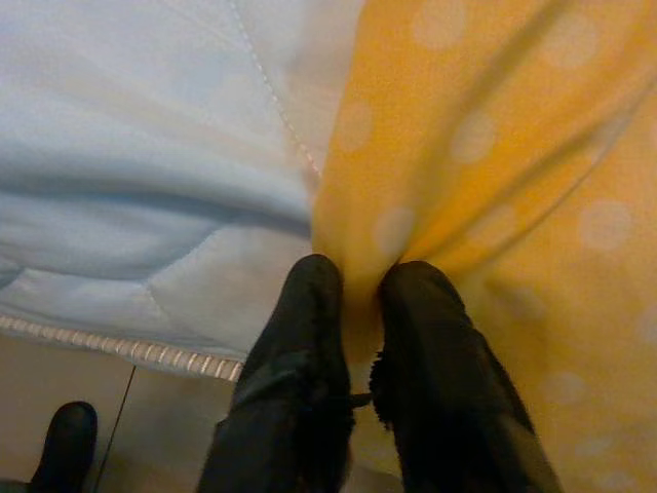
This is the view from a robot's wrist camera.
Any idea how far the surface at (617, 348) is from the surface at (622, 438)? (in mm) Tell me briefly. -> I'd say 25 mm.
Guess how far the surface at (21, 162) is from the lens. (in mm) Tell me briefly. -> Close to 103 mm.
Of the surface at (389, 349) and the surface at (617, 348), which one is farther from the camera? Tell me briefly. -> The surface at (617, 348) lies farther out.
